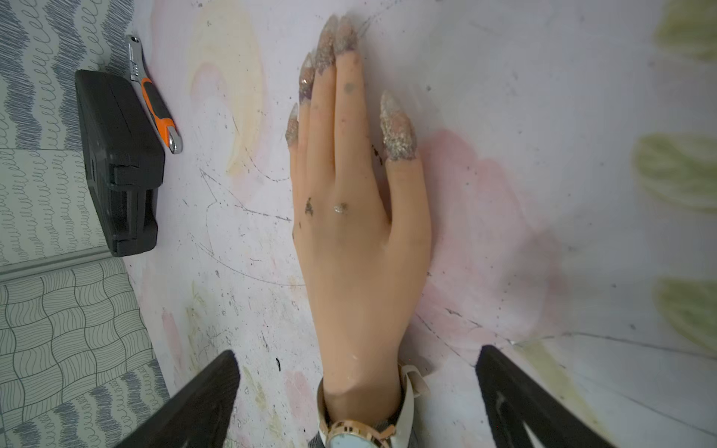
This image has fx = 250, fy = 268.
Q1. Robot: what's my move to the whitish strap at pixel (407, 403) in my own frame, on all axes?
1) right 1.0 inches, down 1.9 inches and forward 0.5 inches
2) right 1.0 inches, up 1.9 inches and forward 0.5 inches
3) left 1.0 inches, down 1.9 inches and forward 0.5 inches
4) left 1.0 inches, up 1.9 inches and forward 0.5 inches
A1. 1) right 1.0 inches, down 1.9 inches and forward 0.5 inches

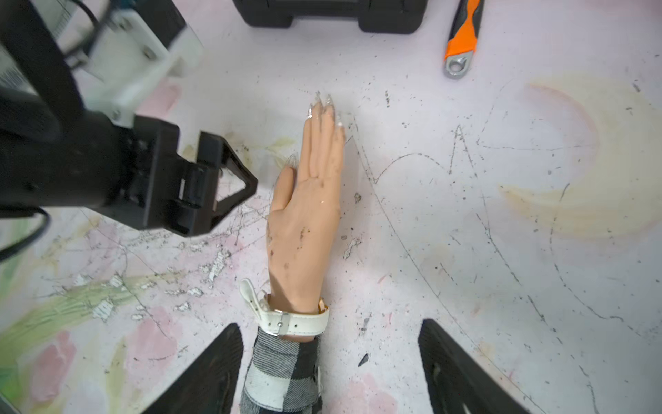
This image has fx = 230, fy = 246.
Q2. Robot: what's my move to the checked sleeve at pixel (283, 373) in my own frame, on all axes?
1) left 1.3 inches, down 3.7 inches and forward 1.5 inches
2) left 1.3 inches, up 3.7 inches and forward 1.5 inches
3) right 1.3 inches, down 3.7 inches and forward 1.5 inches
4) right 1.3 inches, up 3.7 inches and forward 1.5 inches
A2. 1) left 1.3 inches, down 3.7 inches and forward 1.5 inches

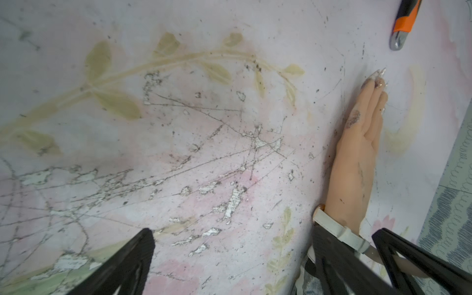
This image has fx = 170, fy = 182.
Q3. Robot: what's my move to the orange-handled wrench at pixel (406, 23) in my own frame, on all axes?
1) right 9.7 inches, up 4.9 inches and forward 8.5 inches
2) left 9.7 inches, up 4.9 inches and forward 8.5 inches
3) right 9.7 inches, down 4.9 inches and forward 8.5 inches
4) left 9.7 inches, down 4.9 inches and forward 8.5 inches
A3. 1) right 9.7 inches, up 4.9 inches and forward 8.5 inches

